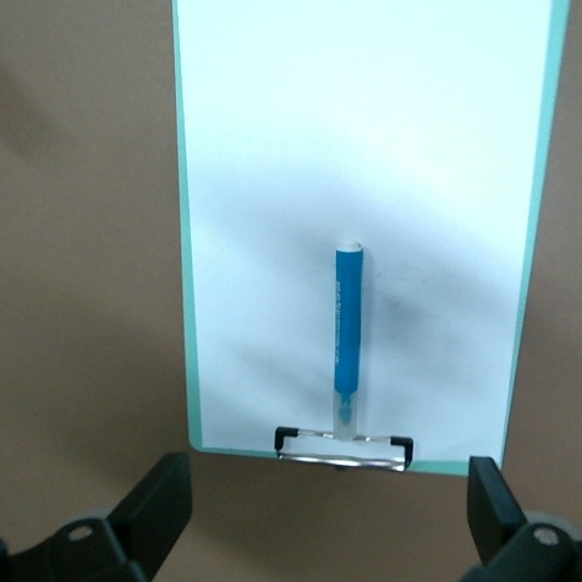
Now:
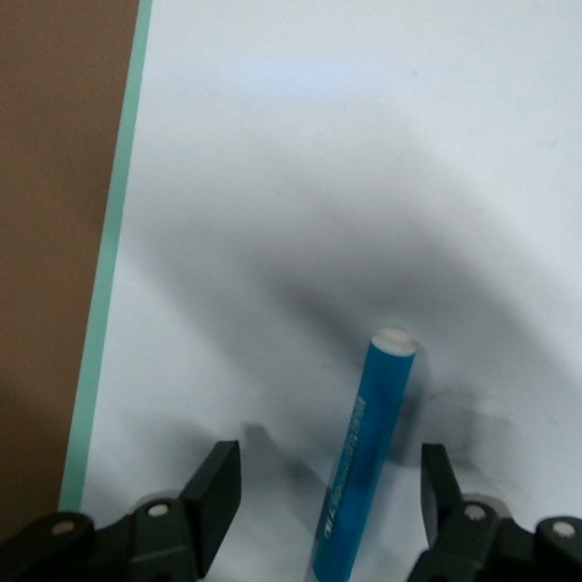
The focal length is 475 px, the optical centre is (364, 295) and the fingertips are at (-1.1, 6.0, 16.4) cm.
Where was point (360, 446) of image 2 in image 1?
[343, 308]
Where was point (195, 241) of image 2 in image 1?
[232, 213]
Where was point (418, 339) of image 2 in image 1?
[363, 244]
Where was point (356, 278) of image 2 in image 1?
[322, 217]
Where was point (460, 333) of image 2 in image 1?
[384, 235]
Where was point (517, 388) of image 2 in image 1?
[424, 259]
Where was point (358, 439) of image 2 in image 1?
[341, 304]
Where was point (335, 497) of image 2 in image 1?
[337, 342]
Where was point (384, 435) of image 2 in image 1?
[355, 299]
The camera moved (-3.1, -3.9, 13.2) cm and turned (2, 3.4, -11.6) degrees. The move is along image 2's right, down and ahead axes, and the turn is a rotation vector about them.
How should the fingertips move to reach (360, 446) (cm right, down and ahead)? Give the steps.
Same point in image 1: (343, 308)
Lens distortion: small
With the camera's turn undone = (343, 308) rotated by (-2, -3.4, 11.6) degrees = (311, 317)
Shift in y = 317 - 446 = -129 px
Pixels from centre = 317 - 295 = 22 px
Depth = (focal length × move down - pixels from centre × move ahead) / shift = (475 × (-3.9) - 22 × 13.2) / (-129) = (-1852.5 - 290.4) / (-129) = -2142.9 / (-129) = 16.6 cm
Right of the camera = (x - centre x) × depth / focal length = (360 - 364) × 16.6 / 475 = -0.1 cm
Down from the camera = (y - centre y) × depth / focal length = (446 - 295) × 16.6 / 475 = 5.3 cm
Offset = (right, down, depth) - fingertips = (-0.1, 5.3, 16.6) - (-1.1, 6.0, 16.4) = (1.0, -0.7, 0.2) cm
Between the fingers? yes
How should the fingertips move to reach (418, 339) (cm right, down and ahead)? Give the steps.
Same point in image 1: (363, 244)
Lens distortion: small
With the camera's turn undone = (363, 244) rotated by (-2, -3.4, 11.6) degrees = (344, 259)
Shift in y = 259 - 339 = -80 px
Pixels from centre = 259 - 295 = -36 px
Depth = (focal length × move down - pixels from centre × move ahead) / shift = (475 × (-3.9) - (-36) × 13.2) / (-80) = (-1852.5 - (-475.2)) / (-80) = -1377.3 / (-80) = 17.2 cm
Right of the camera = (x - centre x) × depth / focal length = (418 - 364) × 17.2 / 475 = 2.0 cm
Down from the camera = (y - centre y) × depth / focal length = (339 - 295) × 17.2 / 475 = 1.6 cm
Offset = (right, down, depth) - fingertips = (2.0, 1.6, 17.2) - (-1.1, 6.0, 16.4) = (3.1, -4.4, 0.8) cm
Between the fingers? no
